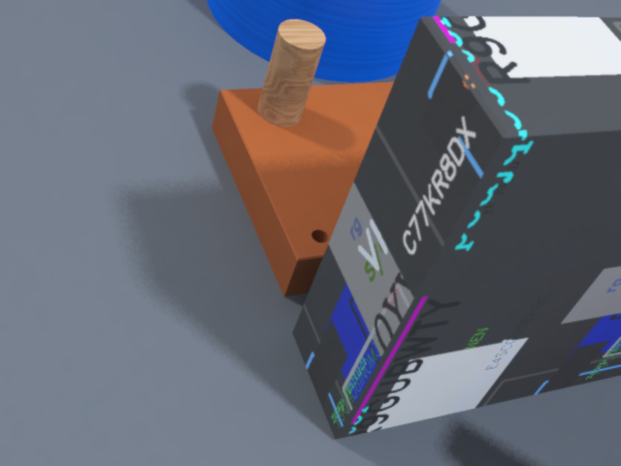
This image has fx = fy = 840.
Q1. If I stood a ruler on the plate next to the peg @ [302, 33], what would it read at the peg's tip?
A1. 34 millimetres

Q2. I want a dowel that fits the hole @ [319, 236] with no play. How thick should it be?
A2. 6 millimetres

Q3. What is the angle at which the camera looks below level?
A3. 45°

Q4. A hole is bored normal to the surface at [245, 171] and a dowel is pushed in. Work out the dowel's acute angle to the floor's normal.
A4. 90°

